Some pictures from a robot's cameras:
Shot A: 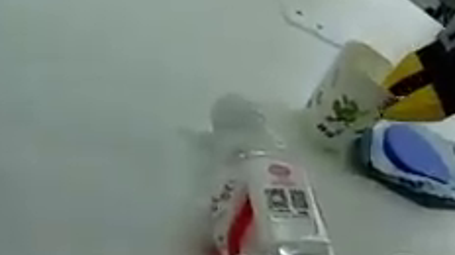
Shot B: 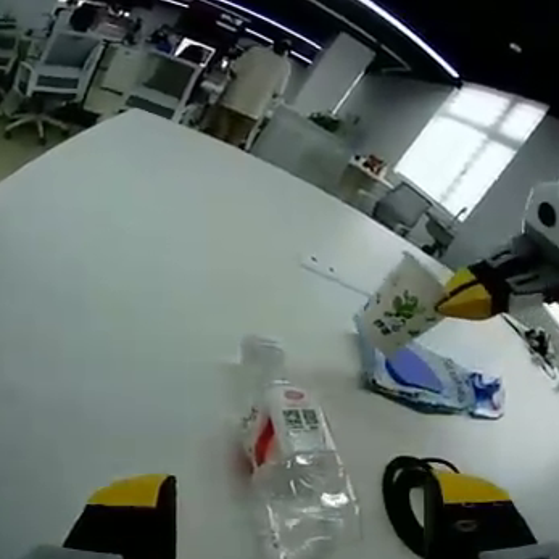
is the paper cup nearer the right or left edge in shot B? right
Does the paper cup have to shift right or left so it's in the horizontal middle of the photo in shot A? left
